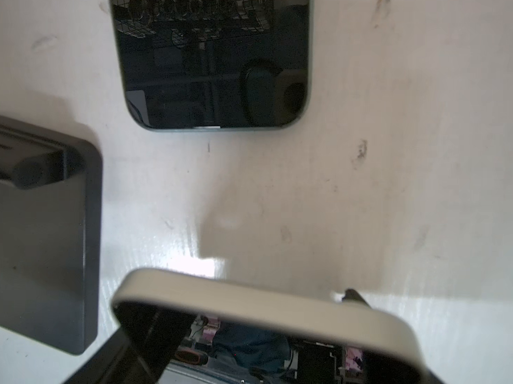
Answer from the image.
- How do I get my jaws over to the phone seen at (214, 27)? Need all three directions.
- 1 in to the left; 4 in up; 1 in forward
